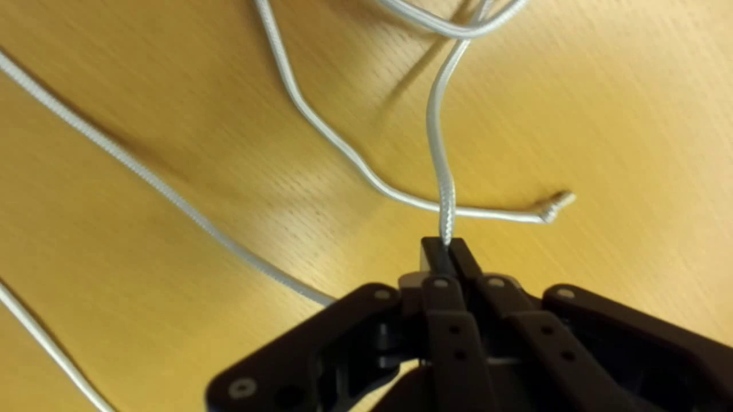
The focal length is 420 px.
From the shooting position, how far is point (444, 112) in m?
0.249

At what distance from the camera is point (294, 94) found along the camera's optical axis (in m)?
0.232

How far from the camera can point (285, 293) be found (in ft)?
0.928

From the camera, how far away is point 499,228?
285mm

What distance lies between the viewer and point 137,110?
0.745 feet

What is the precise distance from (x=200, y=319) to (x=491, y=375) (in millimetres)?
240

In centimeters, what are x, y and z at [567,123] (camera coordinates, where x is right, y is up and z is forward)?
(12.4, 5.3, 26.2)

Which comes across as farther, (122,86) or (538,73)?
(538,73)

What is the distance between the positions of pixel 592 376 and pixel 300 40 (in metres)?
0.204

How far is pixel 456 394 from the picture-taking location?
0.075 metres

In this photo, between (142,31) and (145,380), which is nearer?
(142,31)

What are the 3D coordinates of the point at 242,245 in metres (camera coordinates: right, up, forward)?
(-0.079, -0.023, 0.266)

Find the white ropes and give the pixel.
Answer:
(435, 126)

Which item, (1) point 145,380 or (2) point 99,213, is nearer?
(2) point 99,213

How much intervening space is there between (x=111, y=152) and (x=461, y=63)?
7.91 inches

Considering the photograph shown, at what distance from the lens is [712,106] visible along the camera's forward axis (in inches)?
10.58

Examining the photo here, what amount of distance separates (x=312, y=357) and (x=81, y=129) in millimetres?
206

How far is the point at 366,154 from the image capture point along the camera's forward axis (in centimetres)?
25.4
